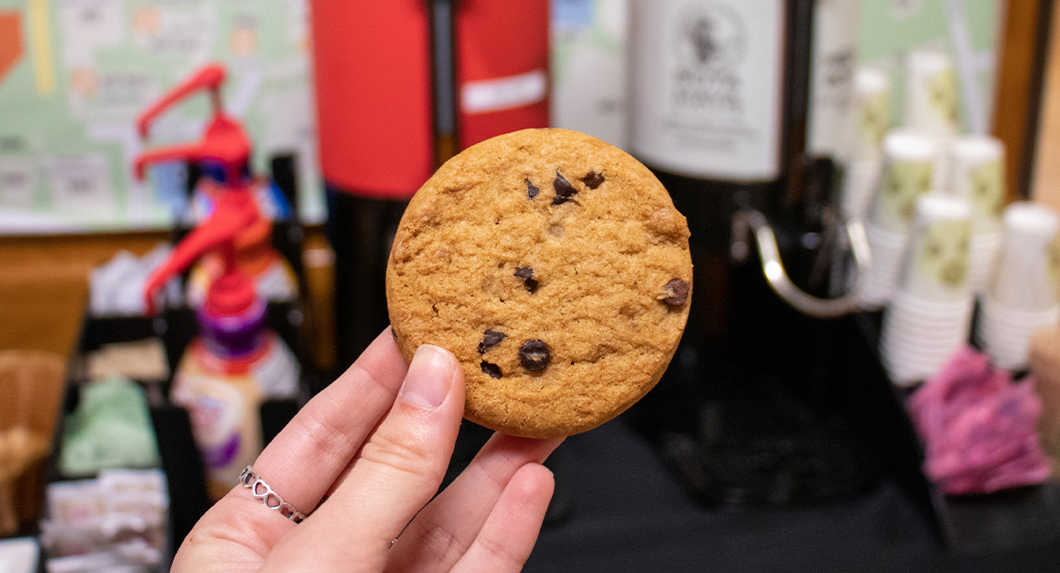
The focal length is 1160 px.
How long would the white paper cup at pixel (938, 250) be if I held it up to a ruler?
Options: 9.5 cm | 5.9 cm
Answer: 9.5 cm
please estimate depth for the white paper cup at pixel (938, 250)
Options: 50.2 cm | 101.8 cm
Answer: 101.8 cm
